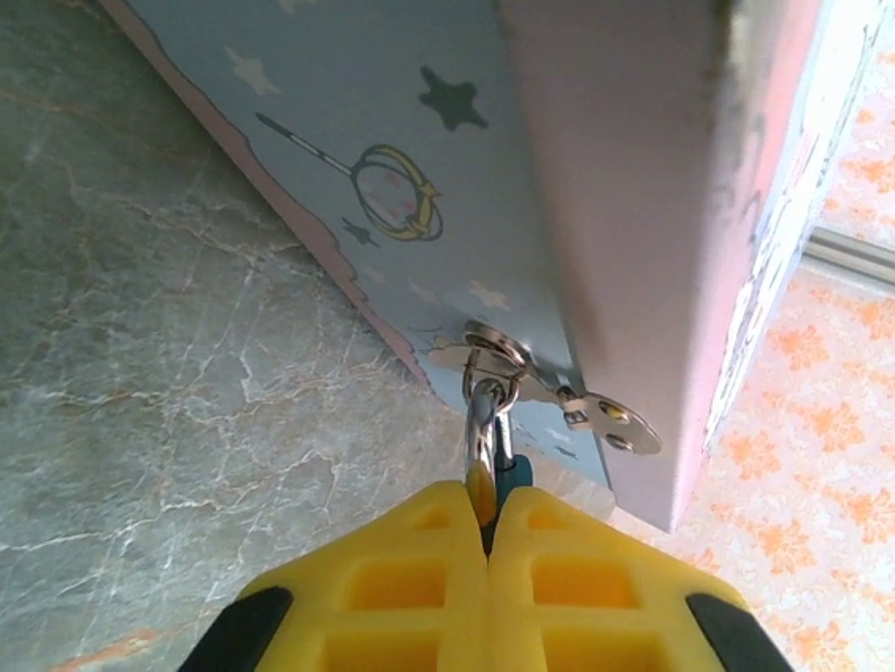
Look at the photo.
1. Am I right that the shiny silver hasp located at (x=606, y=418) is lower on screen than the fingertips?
No.
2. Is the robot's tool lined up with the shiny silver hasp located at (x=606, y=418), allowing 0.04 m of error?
Yes.
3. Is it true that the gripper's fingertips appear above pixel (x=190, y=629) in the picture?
Yes.
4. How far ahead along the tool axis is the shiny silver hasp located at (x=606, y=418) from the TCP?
1.1 cm in the pointing direction.
